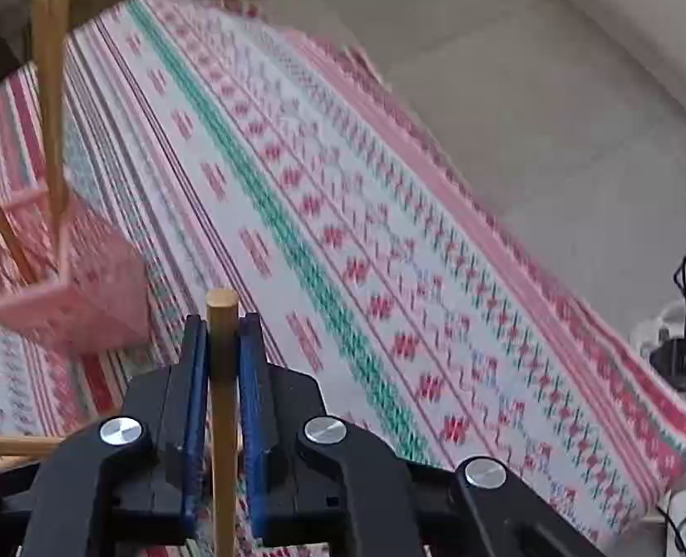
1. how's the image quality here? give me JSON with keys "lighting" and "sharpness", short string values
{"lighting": "soft indoor light", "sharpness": "slightly soft"}
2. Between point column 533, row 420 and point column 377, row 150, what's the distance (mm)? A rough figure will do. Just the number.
205
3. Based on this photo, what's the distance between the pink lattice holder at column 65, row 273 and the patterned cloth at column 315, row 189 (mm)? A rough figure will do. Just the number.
177
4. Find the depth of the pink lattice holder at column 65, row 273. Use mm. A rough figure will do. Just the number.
229
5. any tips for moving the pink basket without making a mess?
keep it upright so the sticks don't spill
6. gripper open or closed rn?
closed on a wooden stick
